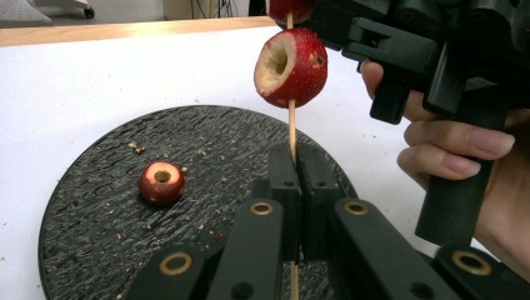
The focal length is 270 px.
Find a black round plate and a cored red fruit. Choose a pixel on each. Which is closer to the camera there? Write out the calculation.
Black round plate: pixel (94, 206), depth: about 17.0 cm
Cored red fruit: pixel (290, 69), depth: about 8.6 cm
Comparison: 8.6 < 17.0
Answer: cored red fruit
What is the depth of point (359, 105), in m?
0.368
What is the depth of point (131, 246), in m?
0.161
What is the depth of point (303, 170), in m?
0.087
